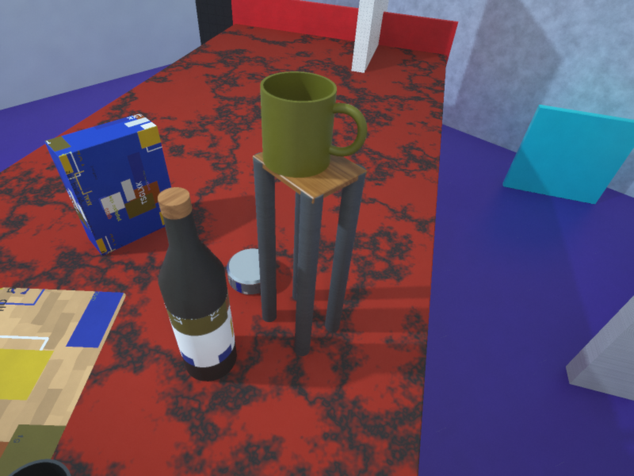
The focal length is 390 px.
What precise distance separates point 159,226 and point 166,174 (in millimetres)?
114

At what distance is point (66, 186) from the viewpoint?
652 millimetres

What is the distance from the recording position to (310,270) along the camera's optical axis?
0.471 m

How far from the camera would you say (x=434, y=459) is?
50.45 inches

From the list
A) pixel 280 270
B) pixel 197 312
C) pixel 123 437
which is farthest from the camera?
pixel 280 270

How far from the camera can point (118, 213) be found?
703mm

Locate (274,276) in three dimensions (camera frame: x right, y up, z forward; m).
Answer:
(-0.062, -0.056, 0.576)

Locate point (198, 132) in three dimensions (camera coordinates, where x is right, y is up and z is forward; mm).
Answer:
(-325, 290, 1081)

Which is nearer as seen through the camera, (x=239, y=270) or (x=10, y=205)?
(x=239, y=270)

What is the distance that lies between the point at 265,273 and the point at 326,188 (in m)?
0.202

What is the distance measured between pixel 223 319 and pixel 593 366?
1475 millimetres

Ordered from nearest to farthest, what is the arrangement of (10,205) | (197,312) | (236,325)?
(197,312) < (236,325) < (10,205)

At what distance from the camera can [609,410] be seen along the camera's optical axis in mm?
1440

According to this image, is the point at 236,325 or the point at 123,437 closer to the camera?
the point at 123,437

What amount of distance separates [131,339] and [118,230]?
8.69 inches

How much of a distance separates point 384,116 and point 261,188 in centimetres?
86.9

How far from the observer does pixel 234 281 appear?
2.179 feet

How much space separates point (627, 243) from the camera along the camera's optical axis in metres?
2.141

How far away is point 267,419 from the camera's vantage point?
1.739 feet

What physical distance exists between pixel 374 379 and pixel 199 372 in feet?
0.825

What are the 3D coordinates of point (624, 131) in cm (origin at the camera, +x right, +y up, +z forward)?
(162.7, 56.3, 208.2)

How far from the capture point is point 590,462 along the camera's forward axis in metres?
1.303
